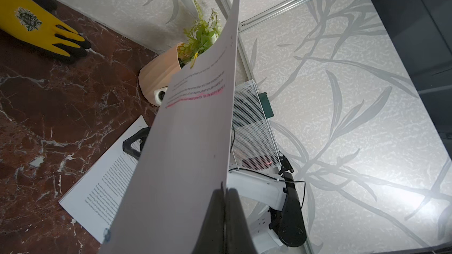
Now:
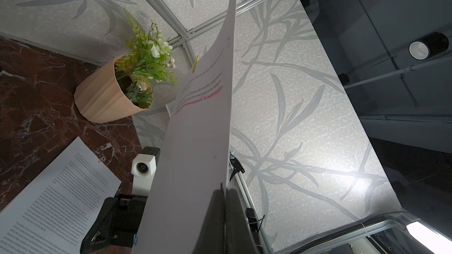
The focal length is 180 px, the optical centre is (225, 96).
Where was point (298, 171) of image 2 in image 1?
[353, 180]
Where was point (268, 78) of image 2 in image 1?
[323, 75]
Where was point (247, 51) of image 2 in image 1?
[300, 46]
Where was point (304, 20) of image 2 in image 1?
[370, 14]
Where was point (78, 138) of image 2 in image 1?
[141, 117]
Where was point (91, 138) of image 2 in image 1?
[150, 118]
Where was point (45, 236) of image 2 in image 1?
[117, 201]
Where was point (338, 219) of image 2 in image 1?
[400, 241]
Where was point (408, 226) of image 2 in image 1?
out of view
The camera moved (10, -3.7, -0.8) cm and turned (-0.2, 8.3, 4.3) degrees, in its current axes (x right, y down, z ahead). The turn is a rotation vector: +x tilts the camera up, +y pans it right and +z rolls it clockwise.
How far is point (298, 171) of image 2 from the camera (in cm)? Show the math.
In image 1: (353, 180)
Lens distortion: small, but non-square pixels can throw off triangulation
Depth by eye ~ 79.5 cm
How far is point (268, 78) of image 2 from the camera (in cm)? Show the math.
In image 1: (323, 75)
Lens distortion: small
Without the rotation = (323, 75) rotated by (0.2, -8.3, -4.3) degrees = (290, 70)
Parallax in x = 290 - 268 = 22 px
Pixels from centre = 290 - 225 = 65 px
Depth = (focal length * move right - pixels from centre * move ahead) / parallax = (180 * 10 - 65 * (-0.8)) / 22 = (1800 - (-52)) / 22 = 1852 / 22 = 84.2 cm
